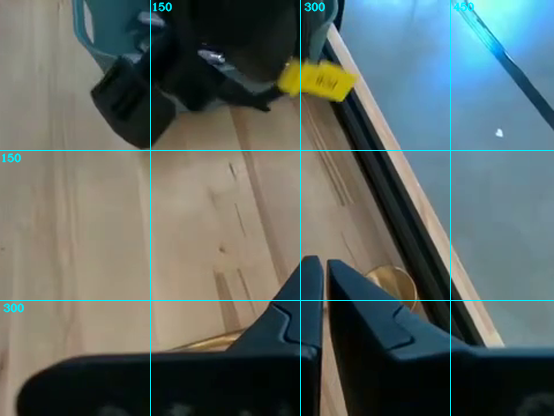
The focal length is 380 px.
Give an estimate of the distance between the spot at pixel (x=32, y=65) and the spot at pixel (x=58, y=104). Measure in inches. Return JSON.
{"value_in": 2.4}
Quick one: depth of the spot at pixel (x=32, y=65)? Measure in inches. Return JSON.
{"value_in": 14.6}
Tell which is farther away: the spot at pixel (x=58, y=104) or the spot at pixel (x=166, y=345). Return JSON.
{"value": "spot at pixel (x=58, y=104)"}
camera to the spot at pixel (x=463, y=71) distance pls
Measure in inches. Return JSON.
{"value_in": 65.4}
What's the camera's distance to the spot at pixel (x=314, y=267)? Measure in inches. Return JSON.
{"value_in": 3.7}
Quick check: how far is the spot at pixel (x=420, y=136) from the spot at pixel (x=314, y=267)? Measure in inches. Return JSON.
{"value_in": 60.2}
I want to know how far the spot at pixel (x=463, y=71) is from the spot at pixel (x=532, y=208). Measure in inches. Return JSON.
{"value_in": 28.0}
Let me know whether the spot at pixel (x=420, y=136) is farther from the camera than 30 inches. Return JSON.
{"value": true}
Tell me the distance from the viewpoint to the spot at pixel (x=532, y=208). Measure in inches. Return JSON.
{"value_in": 52.6}
